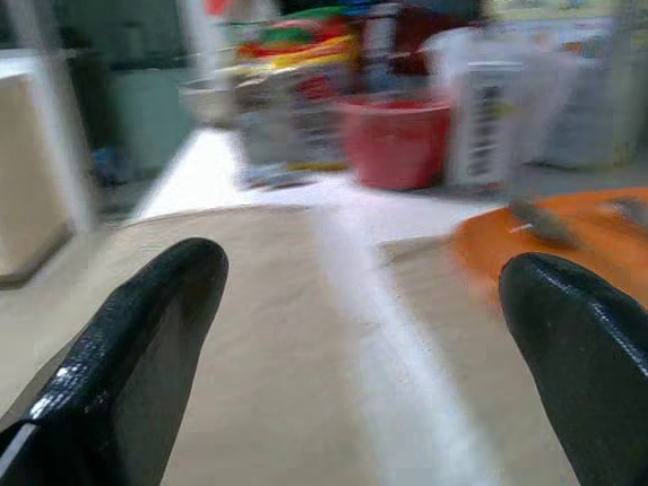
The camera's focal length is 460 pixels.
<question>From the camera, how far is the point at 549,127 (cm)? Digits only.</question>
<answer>44.8</answer>
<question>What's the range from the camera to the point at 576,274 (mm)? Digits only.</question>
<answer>82</answer>
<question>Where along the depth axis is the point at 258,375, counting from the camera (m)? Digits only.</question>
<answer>0.233</answer>
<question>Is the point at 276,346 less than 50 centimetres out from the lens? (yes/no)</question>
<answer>yes</answer>
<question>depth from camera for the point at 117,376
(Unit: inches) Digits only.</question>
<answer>2.4</answer>
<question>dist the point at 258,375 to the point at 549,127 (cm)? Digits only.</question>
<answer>37.9</answer>
